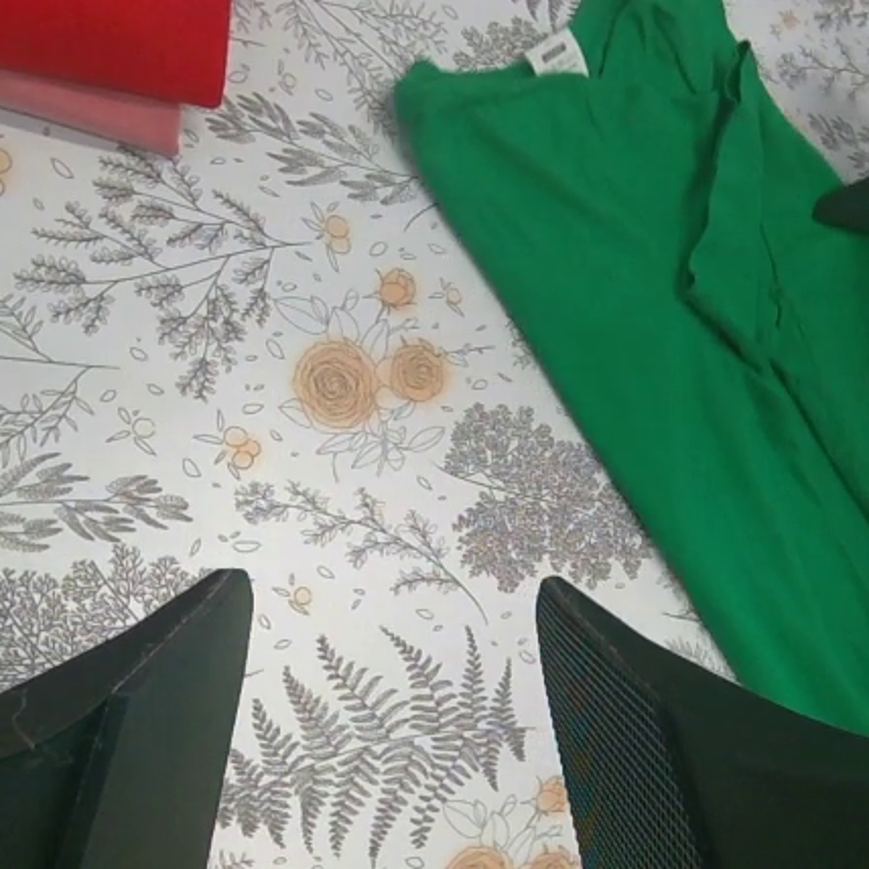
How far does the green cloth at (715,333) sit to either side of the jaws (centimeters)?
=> right: 17.7
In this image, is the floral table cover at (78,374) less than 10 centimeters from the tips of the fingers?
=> no
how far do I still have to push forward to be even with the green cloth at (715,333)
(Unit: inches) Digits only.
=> 10.5
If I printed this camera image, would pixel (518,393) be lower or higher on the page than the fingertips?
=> higher
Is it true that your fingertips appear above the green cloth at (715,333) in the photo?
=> no
